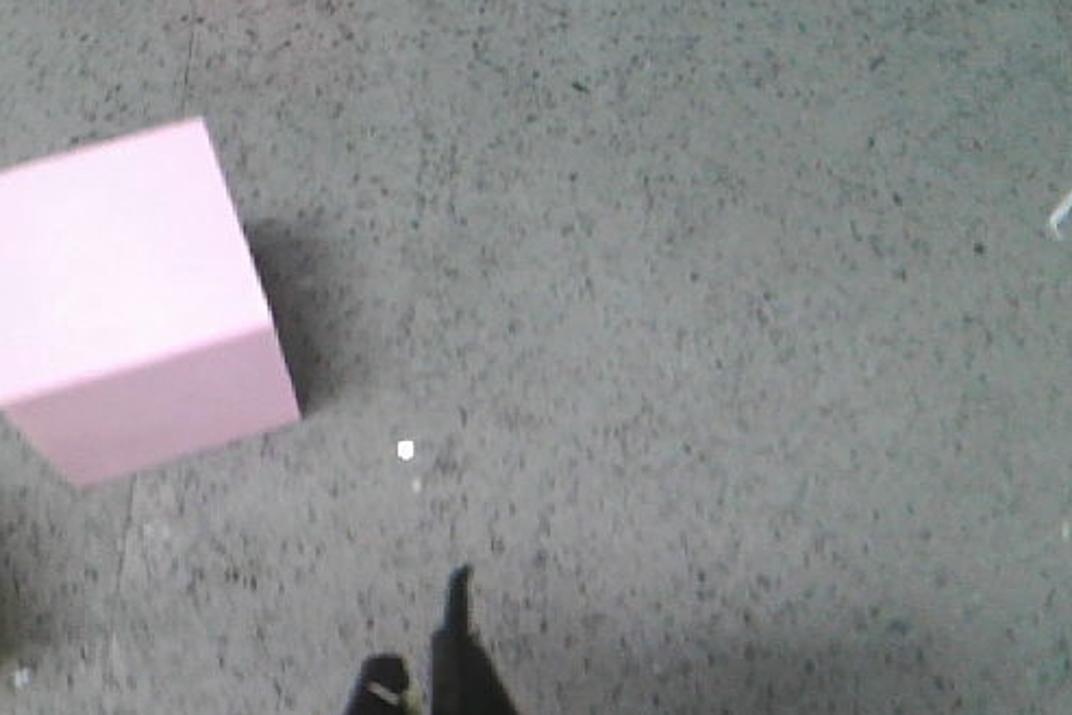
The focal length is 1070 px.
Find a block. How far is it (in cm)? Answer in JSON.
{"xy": [133, 357], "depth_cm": 23.5}
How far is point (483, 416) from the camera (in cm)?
29.5
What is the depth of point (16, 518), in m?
0.284
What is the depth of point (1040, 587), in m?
0.276
